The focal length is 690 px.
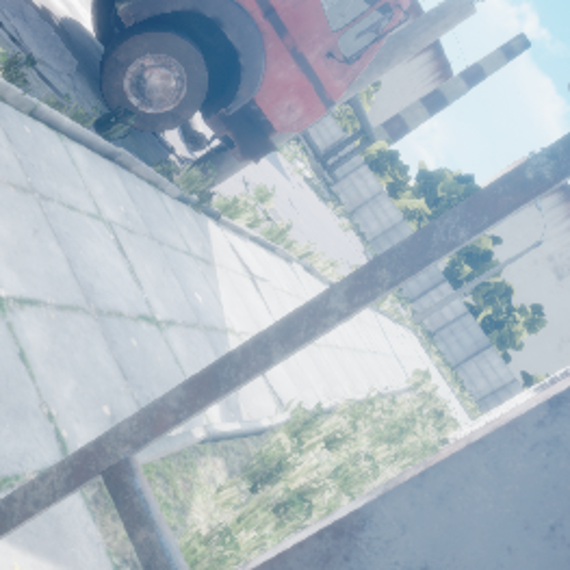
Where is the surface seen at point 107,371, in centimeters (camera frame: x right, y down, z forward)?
(-113, 53, 434)

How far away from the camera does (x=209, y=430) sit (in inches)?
193

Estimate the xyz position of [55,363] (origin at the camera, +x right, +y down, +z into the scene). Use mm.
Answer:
(-1298, 423, 3837)

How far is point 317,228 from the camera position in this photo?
24.9 meters

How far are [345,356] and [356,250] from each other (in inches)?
1036

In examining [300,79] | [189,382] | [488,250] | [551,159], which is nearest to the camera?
[551,159]

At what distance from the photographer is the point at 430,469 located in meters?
1.03

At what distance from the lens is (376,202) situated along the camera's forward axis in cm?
5700

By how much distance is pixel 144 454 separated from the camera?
3870 millimetres

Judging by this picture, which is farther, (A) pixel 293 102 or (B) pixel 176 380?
(A) pixel 293 102

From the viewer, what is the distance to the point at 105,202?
20.0 feet

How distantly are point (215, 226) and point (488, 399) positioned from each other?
1861 inches

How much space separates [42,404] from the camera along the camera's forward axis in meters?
3.51

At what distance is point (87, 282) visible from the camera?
4.81 m

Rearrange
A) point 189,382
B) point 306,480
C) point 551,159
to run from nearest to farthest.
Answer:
point 551,159
point 189,382
point 306,480

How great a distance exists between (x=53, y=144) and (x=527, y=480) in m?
5.49

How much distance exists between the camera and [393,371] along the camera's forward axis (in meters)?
19.2

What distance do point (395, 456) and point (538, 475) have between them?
9.74m

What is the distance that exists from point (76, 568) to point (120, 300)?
2399 millimetres

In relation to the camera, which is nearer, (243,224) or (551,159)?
(551,159)

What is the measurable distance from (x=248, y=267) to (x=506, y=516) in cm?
877

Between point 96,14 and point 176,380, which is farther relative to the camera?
point 96,14

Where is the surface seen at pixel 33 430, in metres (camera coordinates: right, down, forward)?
(-1.22, 0.69, 3.32)
